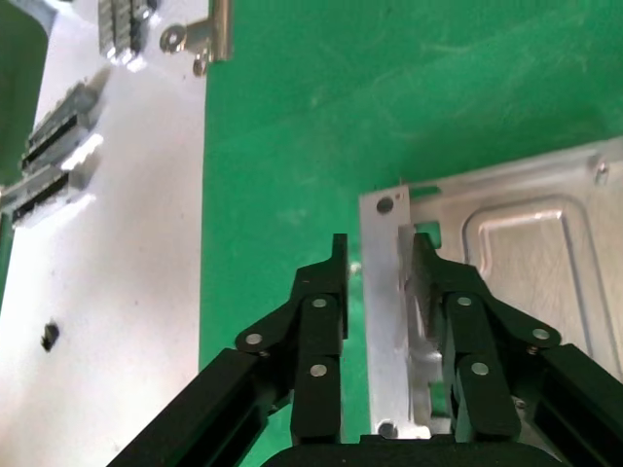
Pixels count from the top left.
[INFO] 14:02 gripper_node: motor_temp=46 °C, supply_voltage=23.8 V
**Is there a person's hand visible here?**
No, there isn't.

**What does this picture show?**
It shows a black gripper with its jaws around the edge of a silver metal part on a green surface.

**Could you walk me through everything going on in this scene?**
A black two-fingered gripper reaches in from the bottom, with its open jaws on either side of the upright edge of a silver metal part. The part lies on a green surface and has a raised panel pressed into it. On the left is a pale, shiny surface with several metal pieces near the top and a small dark bit lower down.

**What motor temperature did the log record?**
The log recorded a motor temperature of 46 °C.

**What's the camera depth reading for the spot at [180, 233]? In mm, please. Roughly is fine. Digits only.**
462

